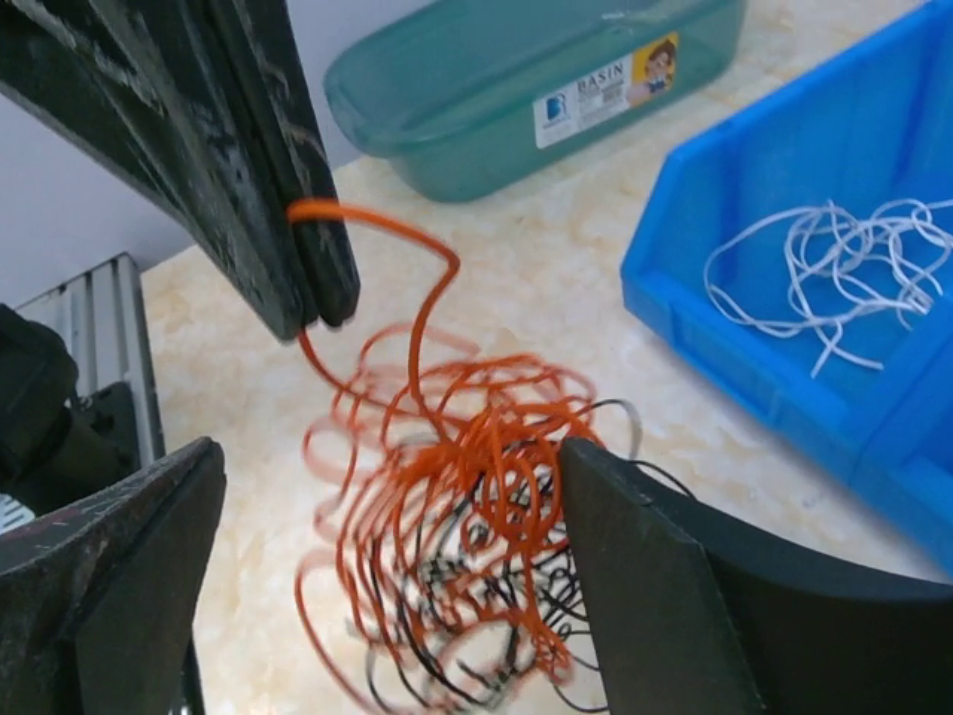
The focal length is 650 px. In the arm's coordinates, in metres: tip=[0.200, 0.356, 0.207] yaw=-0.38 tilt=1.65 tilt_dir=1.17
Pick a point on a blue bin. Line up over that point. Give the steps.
Blue bin: pixel (909, 119)
Where the gripper would land: (526, 710)
Offset right in the picture ≈ 0.271 m
Offset up in the picture ≈ 0.272 m
Picture right, in the arm's axes = (cos(yaw), sin(yaw)) = (cos(-0.38), sin(-0.38)) = (0.929, -0.371)
Picture up, in the arm's axes = (-sin(yaw), cos(yaw)) = (0.371, 0.929)
Move = offset right × picture right + offset up × picture up = 0.271 × (0.929, -0.371) + 0.272 × (0.371, 0.929) = (0.353, 0.152) m
Target = tip + move = (0.200, 0.356) + (0.353, 0.152) = (0.553, 0.508) m
Length of the move = √(0.353² + 0.152²) = 0.384 m
Lined up already (within 0.02 m)? 0.384 ≥ 0.02, so no
